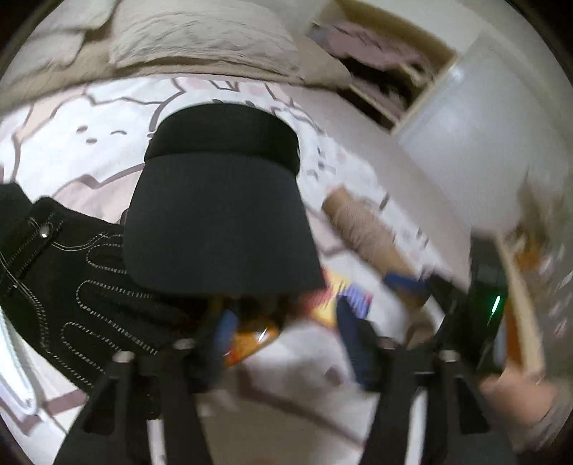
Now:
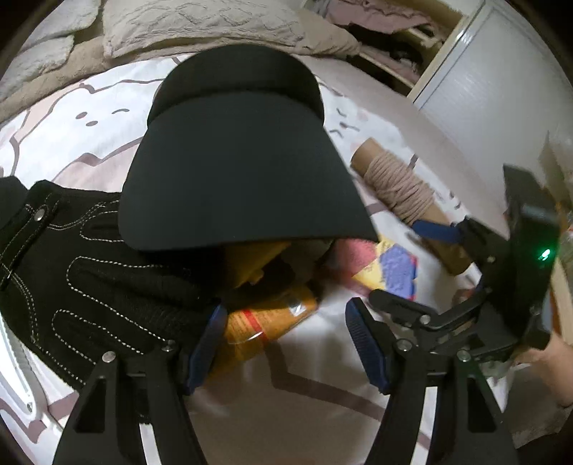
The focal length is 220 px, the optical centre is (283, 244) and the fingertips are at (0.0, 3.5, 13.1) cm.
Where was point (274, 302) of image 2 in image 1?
[242, 328]
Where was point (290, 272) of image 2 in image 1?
[258, 305]
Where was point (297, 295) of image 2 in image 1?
[262, 323]
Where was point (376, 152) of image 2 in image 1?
[346, 200]
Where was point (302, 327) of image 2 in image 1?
[266, 350]
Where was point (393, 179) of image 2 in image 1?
[358, 225]
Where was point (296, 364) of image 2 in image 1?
[260, 381]
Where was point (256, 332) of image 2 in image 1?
[227, 351]
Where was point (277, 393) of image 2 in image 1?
[244, 403]
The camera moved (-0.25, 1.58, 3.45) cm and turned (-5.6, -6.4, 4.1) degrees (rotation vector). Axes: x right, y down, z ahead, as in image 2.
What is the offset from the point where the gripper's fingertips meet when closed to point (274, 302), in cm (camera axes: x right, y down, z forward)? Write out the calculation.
In image 1: (242, 328)
Lens distortion: small
Without the rotation = (242, 328) rotated by (5.6, 6.4, -4.1) degrees = (273, 305)
Parallax in y = 305 − 302 = 3 px, too small to triangulate
Depth ≈ 14.5 cm
Right of the camera = (x − centre x) × depth / focal length = (274 − 283) × 14.5 / 220 = -0.6 cm
Down from the camera = (y − centre y) × depth / focal length = (302 − 244) × 14.5 / 220 = 3.8 cm
From the fingertips = (right, down, depth) − fingertips = (-0.6, 3.8, 14.5) − (0.0, 3.5, 13.1) = (-0.6, 0.3, 1.4) cm
Would closing now pinch that exact spot? maybe
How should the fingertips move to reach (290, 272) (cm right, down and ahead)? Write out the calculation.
In image 1: (258, 305)
Lens distortion: too large to triangulate
Depth ≈ 16.0 cm
Right of the camera = (x − centre x) × depth / focal length = (290 − 283) × 16.0 / 220 = 0.5 cm
Down from the camera = (y − centre y) × depth / focal length = (272 − 244) × 16.0 / 220 = 2.0 cm
From the fingertips = (right, down, depth) − fingertips = (0.5, 2.0, 16.0) − (0.0, 3.5, 13.1) = (0.5, -1.5, 2.9) cm
Would closing now pinch that exact spot? no
